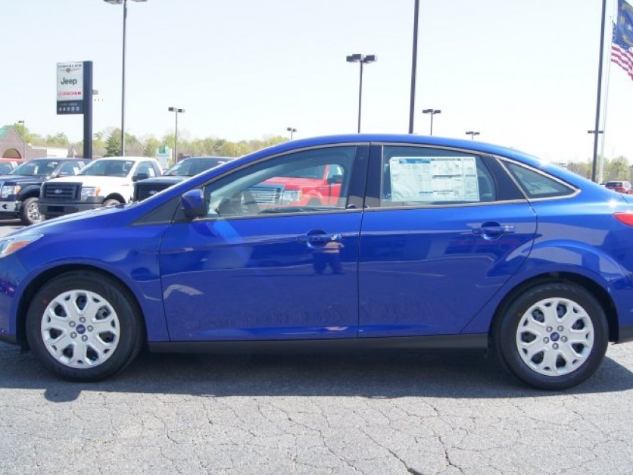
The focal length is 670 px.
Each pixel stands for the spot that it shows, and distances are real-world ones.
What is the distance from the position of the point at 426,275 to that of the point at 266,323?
109 centimetres

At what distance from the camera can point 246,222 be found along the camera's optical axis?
440cm

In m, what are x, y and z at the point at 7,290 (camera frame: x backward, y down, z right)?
(-4.50, 0.35, -2.05)

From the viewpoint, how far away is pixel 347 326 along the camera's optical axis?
4359 mm

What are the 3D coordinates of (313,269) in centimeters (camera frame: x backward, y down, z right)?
(-428, 20, -2)

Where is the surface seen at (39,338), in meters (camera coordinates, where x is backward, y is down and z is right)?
(-4.47, 0.66, -1.83)

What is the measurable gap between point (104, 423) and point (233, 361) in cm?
133

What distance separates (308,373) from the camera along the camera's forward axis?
15.6 feet

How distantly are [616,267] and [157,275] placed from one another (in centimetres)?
299

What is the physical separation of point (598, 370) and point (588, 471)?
1.80m

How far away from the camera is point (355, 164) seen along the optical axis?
14.8 ft

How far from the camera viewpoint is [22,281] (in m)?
4.46

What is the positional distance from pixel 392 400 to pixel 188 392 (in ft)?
4.34

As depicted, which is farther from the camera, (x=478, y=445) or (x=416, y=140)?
(x=416, y=140)

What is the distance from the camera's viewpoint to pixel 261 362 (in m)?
5.01

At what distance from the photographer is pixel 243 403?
4185mm

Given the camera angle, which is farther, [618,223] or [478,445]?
[618,223]

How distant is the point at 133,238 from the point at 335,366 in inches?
67.5

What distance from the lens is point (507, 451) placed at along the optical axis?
349 cm

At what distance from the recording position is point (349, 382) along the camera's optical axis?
15.0ft
